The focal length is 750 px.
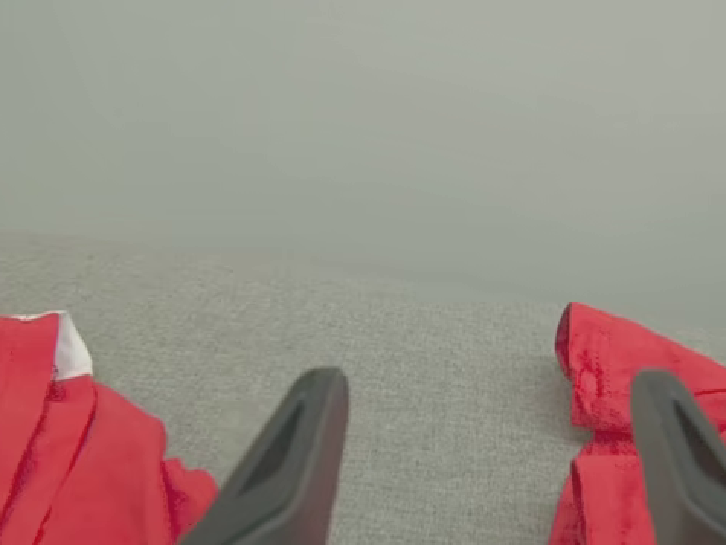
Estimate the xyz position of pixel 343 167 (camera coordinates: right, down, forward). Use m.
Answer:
(-0.015, -0.090, 0.685)

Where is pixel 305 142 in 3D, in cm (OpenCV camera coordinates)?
(-4.6, -10.9, 68.3)

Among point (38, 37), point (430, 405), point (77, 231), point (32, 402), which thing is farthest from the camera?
point (77, 231)

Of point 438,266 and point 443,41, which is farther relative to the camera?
point 438,266

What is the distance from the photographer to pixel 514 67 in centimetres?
61.5

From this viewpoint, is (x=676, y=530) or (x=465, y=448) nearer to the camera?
(x=676, y=530)

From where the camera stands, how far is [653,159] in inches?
24.30

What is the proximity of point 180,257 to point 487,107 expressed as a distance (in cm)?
32.1

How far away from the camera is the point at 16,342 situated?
27.3 cm

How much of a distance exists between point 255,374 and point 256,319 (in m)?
0.048

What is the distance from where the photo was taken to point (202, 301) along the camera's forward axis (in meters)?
0.365

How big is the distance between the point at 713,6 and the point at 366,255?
359mm

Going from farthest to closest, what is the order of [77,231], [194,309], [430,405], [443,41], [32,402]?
[77,231] → [443,41] → [194,309] → [430,405] → [32,402]

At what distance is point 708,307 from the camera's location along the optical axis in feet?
2.158

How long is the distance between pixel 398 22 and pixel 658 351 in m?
0.423

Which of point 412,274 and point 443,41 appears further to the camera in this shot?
point 412,274

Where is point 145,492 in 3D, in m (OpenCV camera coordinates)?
(-0.054, 0.056, 0.200)

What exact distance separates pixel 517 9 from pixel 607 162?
0.468 feet

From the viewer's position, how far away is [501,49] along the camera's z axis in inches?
24.09

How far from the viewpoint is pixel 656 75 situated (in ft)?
1.938

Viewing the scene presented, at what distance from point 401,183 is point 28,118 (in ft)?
1.077

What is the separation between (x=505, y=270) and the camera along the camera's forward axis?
691 mm

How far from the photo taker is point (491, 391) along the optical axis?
0.299 m
